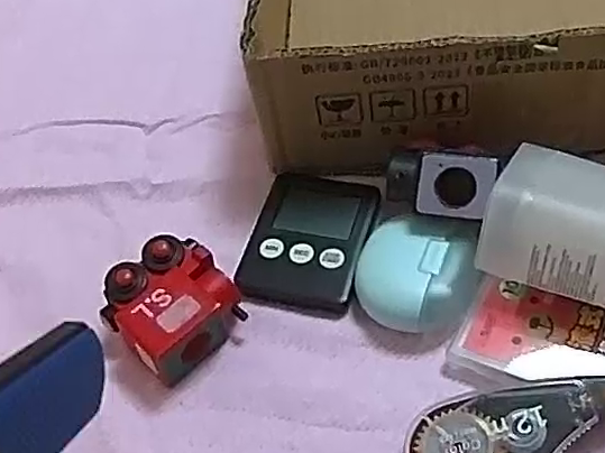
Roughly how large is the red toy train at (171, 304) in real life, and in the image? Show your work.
True size ≈ 5.0 cm
Edge pixels: (138, 261), (210, 354)
Apparent size = √((210 - 138)² + (354 - 261)²) = 118 px
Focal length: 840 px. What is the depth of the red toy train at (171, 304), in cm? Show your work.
Distance from the camera = focal length · true size / apparent size = 840 · 5.0 / 118 = 35.6 cm
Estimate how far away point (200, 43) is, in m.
0.49
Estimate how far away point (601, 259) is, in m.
0.31
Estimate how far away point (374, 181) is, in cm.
40.5
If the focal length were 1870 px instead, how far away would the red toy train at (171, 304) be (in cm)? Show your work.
Distance from the camera = focal length · true size / apparent size = 1870 · 5.0 / 118 = 79.2 cm
